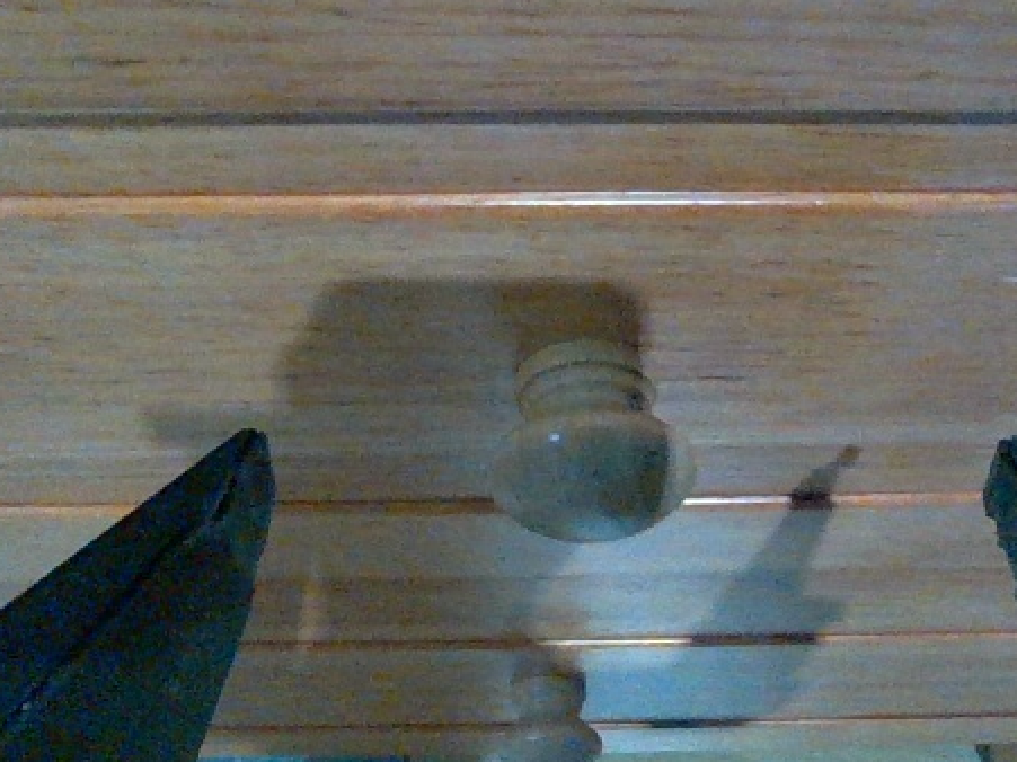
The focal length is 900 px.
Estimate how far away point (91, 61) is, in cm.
7.6
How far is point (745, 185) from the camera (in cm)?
8.9
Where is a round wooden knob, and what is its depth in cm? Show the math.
Position in the image: (589, 470)
Endpoints: (579, 539), (623, 347)
Size in pixels = √((623 − 579)² + (539 − 347)²) = 197 px
True size ≈ 2.4 cm
Distance = focal length × true size ÷ size in pixels = 900 × 2.4 ÷ 197 = 11.0 cm
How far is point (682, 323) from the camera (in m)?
0.10
